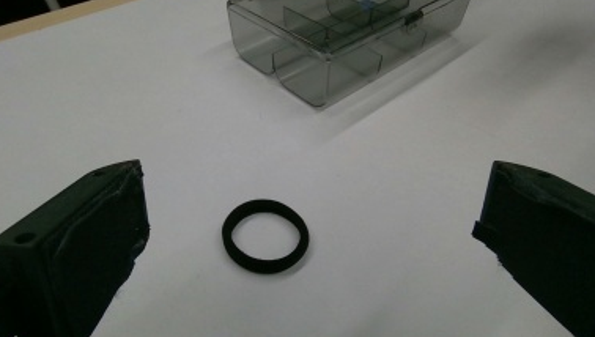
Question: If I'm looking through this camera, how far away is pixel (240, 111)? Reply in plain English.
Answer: Pixel (240, 111) has a depth from the camera of 26 centimeters.

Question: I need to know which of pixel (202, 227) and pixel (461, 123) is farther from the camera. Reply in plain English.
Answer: As for pixel (202, 227) and pixel (461, 123), the farther away is pixel (461, 123).

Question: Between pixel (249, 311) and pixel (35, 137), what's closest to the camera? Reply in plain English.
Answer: Between pixel (35, 137) and pixel (249, 311), the nearer to the camera turns out to be pixel (249, 311).

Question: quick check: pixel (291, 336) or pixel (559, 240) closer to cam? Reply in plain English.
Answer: Comparing pixel (291, 336) and pixel (559, 240), the smaller distance from the camera belongs to pixel (559, 240).

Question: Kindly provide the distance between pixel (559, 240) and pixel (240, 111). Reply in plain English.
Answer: The distance of pixel (559, 240) from pixel (240, 111) is about 22 centimeters.

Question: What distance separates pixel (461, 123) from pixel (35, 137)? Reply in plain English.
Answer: The straight-line distance between pixel (461, 123) and pixel (35, 137) is 31 centimeters.

